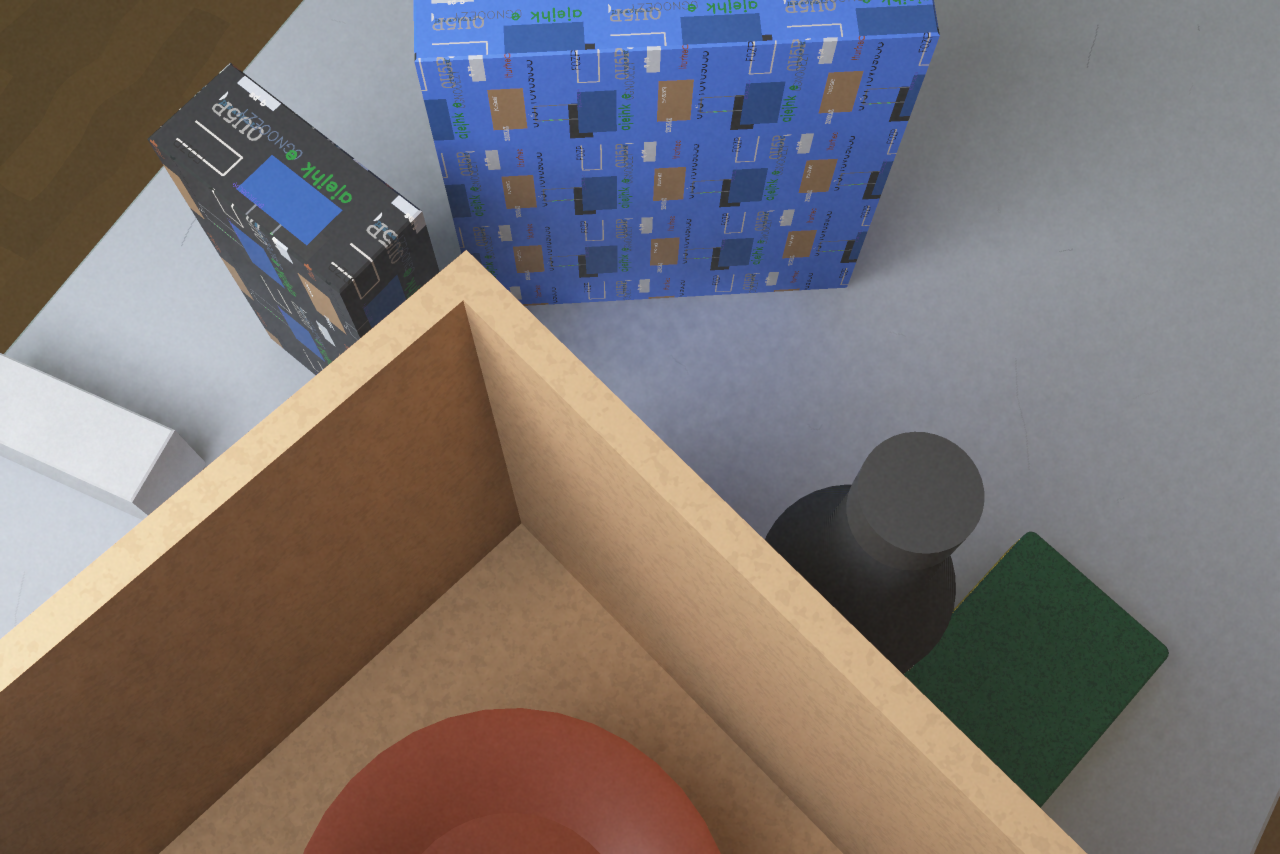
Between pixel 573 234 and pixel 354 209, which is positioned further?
pixel 573 234

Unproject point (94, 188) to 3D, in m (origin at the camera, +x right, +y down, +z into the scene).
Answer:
(-0.604, -0.264, 1.505)

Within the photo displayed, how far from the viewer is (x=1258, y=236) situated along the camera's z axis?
60.4 cm

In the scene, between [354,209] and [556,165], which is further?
[556,165]

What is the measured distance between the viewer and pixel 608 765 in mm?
449

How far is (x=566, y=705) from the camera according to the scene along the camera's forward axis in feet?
1.734

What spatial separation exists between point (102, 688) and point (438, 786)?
0.118m

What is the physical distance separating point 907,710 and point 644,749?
22.5cm

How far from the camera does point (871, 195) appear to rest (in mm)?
514

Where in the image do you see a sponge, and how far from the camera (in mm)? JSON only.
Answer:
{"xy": [1037, 665], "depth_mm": 513}

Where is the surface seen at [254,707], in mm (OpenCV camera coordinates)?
(-132, 96, 465)

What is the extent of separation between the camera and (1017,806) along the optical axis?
1.011ft

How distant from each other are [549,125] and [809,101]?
0.087 metres

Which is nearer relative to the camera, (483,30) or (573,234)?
(483,30)

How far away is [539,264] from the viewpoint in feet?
1.804

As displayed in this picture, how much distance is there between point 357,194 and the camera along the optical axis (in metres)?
0.422

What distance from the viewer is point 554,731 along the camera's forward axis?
1.470 ft

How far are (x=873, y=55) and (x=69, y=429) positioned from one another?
0.328 meters
